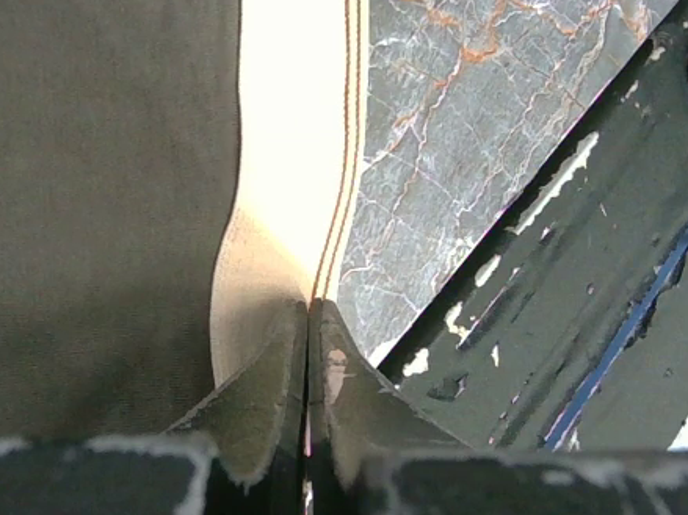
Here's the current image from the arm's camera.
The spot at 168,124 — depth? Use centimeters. 13.2
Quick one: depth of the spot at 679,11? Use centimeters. 23.5
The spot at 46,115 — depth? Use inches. 4.7
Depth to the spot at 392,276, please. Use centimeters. 17.4
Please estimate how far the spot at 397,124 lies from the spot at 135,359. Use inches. 3.3
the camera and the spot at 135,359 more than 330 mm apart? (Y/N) N
